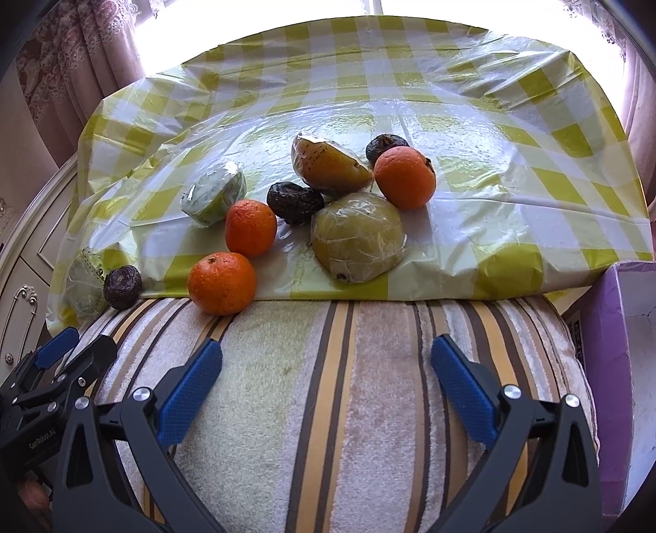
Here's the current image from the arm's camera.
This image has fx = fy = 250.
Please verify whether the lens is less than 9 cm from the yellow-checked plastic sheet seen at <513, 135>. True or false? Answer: False
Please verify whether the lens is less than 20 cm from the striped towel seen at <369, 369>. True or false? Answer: True
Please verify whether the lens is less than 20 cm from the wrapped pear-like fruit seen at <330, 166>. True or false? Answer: True
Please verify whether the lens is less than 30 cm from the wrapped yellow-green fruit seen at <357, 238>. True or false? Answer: True
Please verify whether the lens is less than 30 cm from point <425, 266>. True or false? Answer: True
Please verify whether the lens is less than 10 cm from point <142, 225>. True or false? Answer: False
